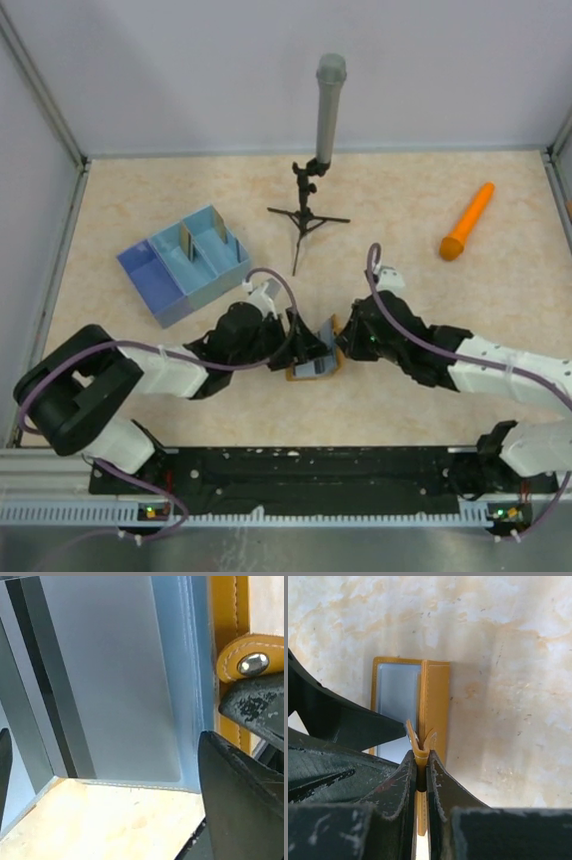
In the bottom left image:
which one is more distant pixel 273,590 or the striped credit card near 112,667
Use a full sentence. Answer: For pixel 273,590 versus the striped credit card near 112,667, the deeper object is pixel 273,590.
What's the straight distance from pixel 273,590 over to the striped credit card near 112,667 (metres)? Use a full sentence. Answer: The vector from pixel 273,590 to the striped credit card near 112,667 has a length of 0.306m.
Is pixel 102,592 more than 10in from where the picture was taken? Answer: no
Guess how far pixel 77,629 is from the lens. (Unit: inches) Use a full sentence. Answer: Measured from the camera, pixel 77,629 is 5.4in away.
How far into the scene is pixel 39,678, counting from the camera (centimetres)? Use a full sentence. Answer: The estimated depth of pixel 39,678 from the camera is 15.1cm.
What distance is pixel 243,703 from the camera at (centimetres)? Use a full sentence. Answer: In camera coordinates, pixel 243,703 has a depth of 14.4cm.
